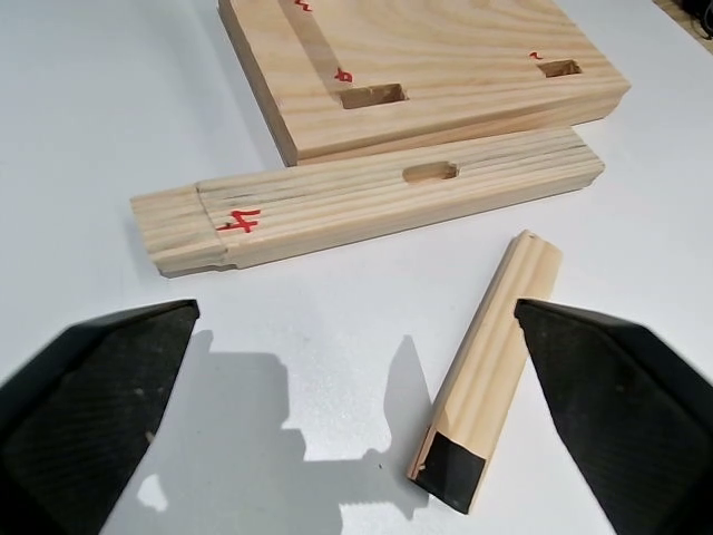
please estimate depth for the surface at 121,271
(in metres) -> 0.145m from the camera.
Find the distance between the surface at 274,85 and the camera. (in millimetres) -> It's roughly 168mm from the lens.
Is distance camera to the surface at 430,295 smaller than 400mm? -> Yes
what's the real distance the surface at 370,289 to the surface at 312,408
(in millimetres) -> Roughly 60mm.
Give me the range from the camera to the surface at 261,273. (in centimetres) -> It's about 15.7cm away.
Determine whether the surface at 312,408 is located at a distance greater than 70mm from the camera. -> Yes
